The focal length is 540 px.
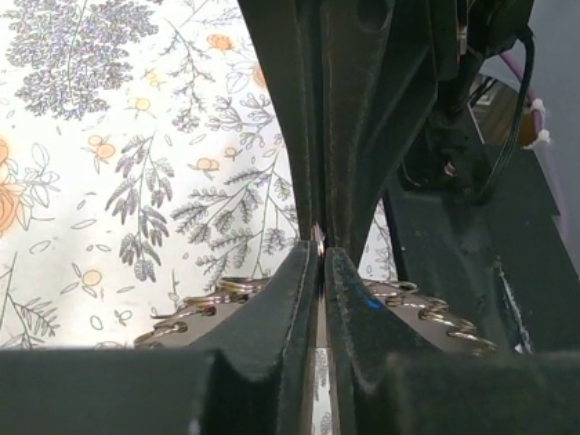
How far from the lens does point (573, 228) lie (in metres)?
0.366

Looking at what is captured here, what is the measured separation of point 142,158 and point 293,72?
214 millimetres

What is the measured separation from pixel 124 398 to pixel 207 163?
31.7cm

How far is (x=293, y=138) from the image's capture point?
0.153 m

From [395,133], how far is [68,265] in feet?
0.632

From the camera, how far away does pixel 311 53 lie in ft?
0.468

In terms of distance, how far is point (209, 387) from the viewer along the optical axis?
1.59 inches

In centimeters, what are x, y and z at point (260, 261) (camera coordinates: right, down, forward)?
(-1.6, 2.5, 30.9)

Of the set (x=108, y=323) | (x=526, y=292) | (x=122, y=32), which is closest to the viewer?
(x=108, y=323)

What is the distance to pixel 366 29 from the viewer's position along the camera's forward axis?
134 mm

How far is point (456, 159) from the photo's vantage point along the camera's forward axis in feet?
1.237

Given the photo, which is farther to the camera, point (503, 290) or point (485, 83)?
point (485, 83)

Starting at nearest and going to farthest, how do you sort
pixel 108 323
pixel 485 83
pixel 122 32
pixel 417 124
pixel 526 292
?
pixel 417 124 < pixel 108 323 < pixel 526 292 < pixel 122 32 < pixel 485 83

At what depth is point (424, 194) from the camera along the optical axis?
0.362m

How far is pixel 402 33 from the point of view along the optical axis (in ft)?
0.521

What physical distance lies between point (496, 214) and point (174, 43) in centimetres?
26.7

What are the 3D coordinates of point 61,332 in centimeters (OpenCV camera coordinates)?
(-10.9, 5.4, 26.8)

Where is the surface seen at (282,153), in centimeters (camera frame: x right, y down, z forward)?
(-0.5, -4.2, 36.0)

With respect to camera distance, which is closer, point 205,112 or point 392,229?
point 392,229

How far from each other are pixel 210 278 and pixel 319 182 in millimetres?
156

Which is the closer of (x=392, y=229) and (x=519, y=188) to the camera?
(x=392, y=229)

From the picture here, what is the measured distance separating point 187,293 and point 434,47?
18.2cm

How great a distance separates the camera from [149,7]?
43.2 centimetres
